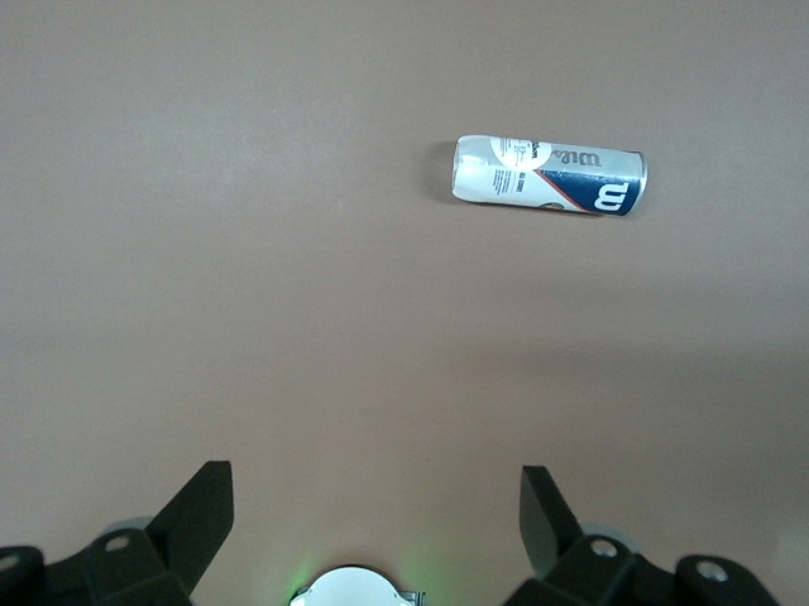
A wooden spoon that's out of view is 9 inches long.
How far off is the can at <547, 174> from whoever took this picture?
Roughly 54.4 centimetres from the viewpoint.
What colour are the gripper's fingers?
The gripper's fingers are black.
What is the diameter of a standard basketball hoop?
A standard basketball hoop is 18 inches (about 46 cm) across.
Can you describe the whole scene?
A drink can lies on its side on a plain, smooth greyish-beige surface. The two dark fingers of a gripper reach in from the bottom corners, with a rounded white part between them.
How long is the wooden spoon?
9 inches
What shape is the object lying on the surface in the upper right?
A cylinder
